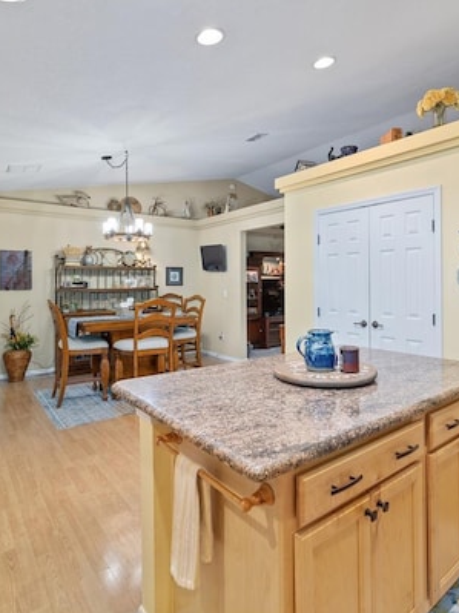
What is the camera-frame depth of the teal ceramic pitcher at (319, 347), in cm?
174.4
